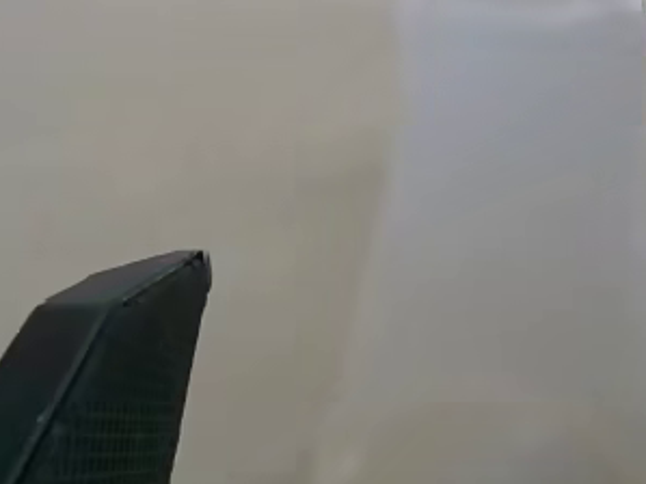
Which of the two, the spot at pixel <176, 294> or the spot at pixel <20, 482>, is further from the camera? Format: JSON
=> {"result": "spot at pixel <176, 294>"}
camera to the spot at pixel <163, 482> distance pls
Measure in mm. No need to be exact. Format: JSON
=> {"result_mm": 88}
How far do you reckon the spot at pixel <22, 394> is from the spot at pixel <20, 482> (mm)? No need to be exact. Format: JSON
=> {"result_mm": 9}
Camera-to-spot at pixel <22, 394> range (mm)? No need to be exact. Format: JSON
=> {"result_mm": 68}
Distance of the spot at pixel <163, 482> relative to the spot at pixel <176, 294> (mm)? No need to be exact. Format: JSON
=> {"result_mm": 20}
